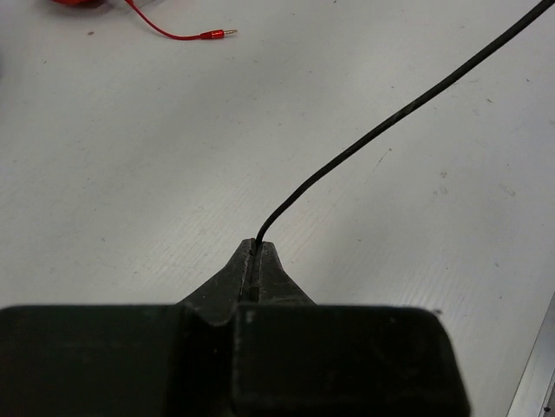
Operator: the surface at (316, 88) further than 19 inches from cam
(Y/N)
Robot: N.
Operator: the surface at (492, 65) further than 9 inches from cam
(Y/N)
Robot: Y.
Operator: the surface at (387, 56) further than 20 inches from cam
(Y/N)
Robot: N.
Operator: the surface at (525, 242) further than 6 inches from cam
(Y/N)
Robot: Y.
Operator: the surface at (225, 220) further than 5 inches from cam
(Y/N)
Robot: Y.
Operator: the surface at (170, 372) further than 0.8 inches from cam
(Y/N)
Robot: Y.
